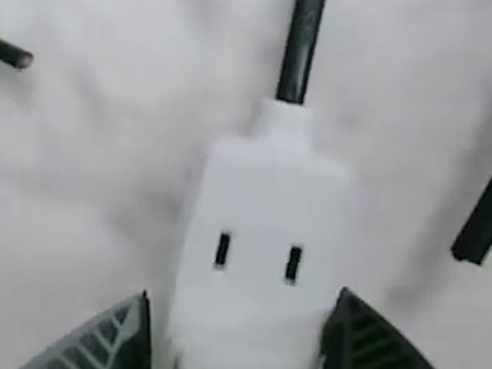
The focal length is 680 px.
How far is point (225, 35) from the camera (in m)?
0.13
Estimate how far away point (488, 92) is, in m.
0.12
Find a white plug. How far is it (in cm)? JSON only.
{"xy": [266, 261], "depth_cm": 11.0}
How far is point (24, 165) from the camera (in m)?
0.14
